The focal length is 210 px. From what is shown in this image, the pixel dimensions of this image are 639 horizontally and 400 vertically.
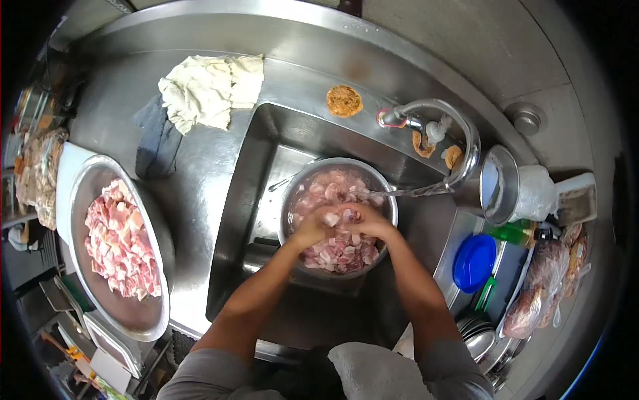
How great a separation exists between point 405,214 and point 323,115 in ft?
1.402

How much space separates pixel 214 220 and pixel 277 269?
0.170 m

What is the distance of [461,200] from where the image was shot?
381mm

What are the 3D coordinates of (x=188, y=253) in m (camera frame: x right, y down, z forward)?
(-0.272, 0.109, 0.368)

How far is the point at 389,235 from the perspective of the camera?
1.463ft

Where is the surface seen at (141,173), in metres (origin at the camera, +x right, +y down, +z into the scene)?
(-0.376, -0.063, 0.322)

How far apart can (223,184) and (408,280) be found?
42.6cm

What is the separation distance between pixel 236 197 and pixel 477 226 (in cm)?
68.5

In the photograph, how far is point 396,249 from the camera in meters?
0.424

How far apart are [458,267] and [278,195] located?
0.620 meters

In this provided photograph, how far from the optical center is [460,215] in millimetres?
423

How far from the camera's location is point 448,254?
43.2 cm

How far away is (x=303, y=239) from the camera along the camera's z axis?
1.608 feet

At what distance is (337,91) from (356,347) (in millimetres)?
443

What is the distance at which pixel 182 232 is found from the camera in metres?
0.364

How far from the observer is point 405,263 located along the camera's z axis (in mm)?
402

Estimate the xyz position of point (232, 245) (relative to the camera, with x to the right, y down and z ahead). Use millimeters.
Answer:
(-256, 130, 586)

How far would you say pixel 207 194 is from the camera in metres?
0.366
